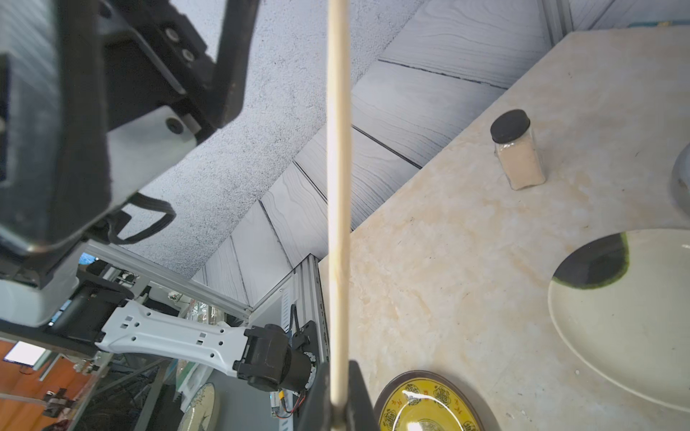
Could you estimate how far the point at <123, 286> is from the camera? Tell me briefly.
The camera is 35.3 centimeters from the point at <123, 286>.
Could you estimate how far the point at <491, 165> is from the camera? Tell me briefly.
The camera is 42.7 centimeters from the point at <491, 165>.
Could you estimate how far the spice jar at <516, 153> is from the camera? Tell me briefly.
The camera is 32.2 centimeters from the spice jar at <516, 153>.
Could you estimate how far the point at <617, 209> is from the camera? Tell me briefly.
The camera is 27.8 centimeters from the point at <617, 209>.
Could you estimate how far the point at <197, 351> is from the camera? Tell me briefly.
The camera is 35.3 centimeters from the point at <197, 351>.
